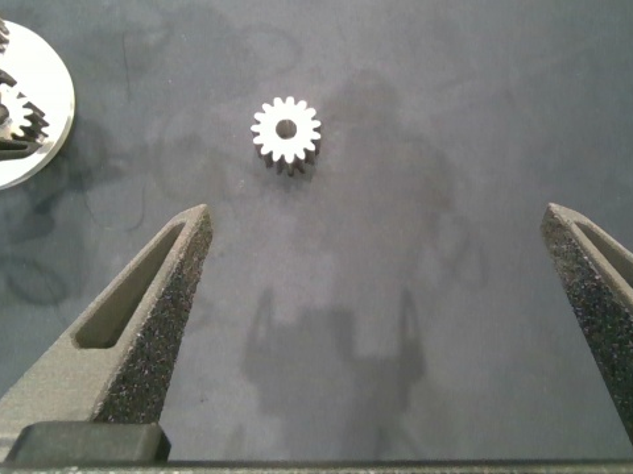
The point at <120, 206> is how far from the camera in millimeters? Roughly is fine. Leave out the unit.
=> 337
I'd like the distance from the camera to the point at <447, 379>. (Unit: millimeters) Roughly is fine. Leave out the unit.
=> 320
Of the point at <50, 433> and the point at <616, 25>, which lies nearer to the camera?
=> point at <50, 433>
